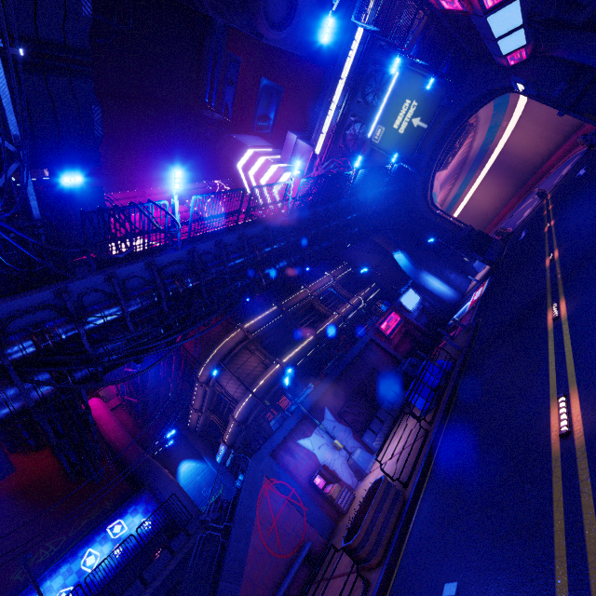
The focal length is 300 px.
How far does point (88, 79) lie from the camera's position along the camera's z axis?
1241cm

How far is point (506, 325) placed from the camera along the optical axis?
12.9 m

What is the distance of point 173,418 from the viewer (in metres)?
32.2

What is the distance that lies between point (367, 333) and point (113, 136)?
208 feet

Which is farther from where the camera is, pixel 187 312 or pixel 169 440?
pixel 169 440

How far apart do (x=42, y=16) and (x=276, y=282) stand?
13.9 m

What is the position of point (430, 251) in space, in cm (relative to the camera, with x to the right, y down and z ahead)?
(1552, -539, 3484)

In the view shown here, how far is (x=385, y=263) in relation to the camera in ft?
123

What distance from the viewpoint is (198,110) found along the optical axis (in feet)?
214

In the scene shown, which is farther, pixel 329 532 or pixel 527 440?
pixel 329 532

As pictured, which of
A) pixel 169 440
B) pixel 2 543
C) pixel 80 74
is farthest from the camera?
pixel 169 440

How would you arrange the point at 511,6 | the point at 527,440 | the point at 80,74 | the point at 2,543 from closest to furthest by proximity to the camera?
the point at 527,440, the point at 80,74, the point at 511,6, the point at 2,543

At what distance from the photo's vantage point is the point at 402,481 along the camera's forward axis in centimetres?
1016

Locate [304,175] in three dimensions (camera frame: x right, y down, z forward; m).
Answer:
(0.86, -17.43, 42.41)

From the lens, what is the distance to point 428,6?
16109 millimetres

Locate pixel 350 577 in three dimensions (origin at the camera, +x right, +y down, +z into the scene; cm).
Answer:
(151, 804, 856)

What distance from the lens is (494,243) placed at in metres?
30.8

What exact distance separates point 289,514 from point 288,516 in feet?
0.27

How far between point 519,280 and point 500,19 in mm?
14055

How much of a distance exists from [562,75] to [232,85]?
4871 cm

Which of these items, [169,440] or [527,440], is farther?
[169,440]

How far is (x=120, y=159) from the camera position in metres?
63.4

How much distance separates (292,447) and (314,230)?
13433 millimetres
